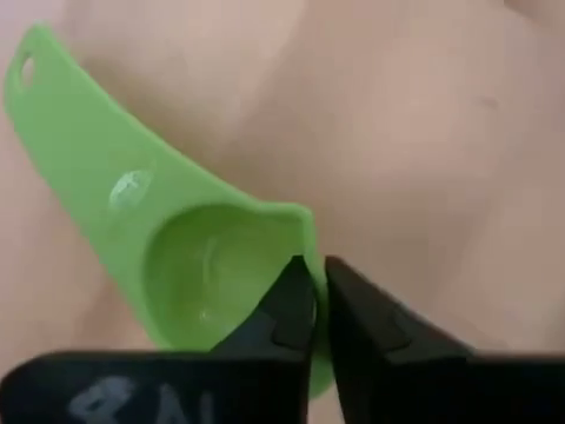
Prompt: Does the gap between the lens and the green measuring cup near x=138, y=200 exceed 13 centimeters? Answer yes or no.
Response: no

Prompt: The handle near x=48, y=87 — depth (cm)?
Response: 10.7 centimeters.

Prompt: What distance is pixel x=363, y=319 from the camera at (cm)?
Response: Approximately 6.8 centimeters.

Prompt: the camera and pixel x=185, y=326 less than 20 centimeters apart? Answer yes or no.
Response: yes

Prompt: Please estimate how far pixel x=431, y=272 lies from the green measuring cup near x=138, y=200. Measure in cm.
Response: roughly 10.6 centimeters

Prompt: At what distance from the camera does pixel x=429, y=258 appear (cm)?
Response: Approximately 14.2 centimeters.

